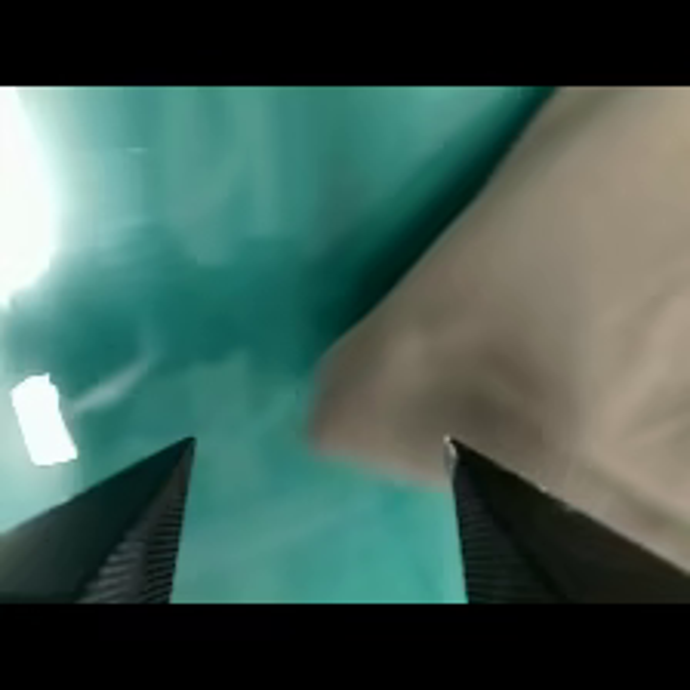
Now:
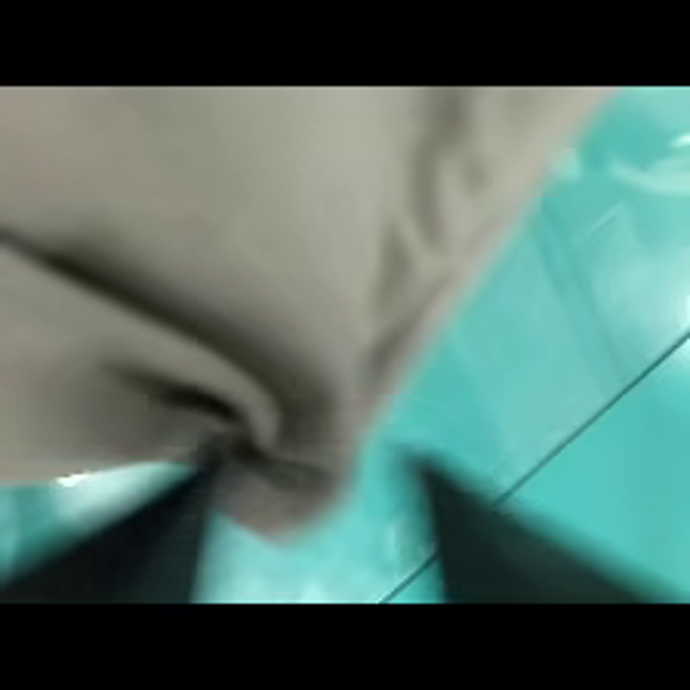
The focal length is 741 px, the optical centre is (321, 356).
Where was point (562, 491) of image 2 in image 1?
out of view
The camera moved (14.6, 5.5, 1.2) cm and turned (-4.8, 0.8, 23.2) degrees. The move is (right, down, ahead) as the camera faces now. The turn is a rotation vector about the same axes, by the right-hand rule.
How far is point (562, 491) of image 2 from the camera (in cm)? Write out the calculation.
Match in image 1: out of view, so can't triangulate
Estimated depth ≈ 36.7 cm
